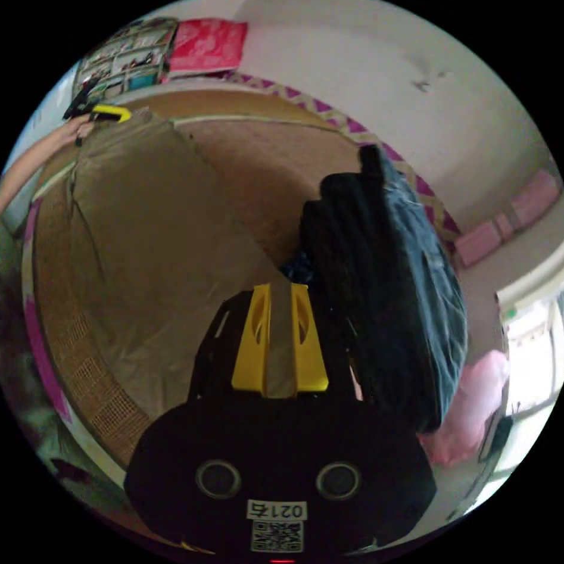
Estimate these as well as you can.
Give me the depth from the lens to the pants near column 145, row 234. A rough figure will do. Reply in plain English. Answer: Maybe 25cm.
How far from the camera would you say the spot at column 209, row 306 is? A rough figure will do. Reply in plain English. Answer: The camera is 25cm from the spot at column 209, row 306.
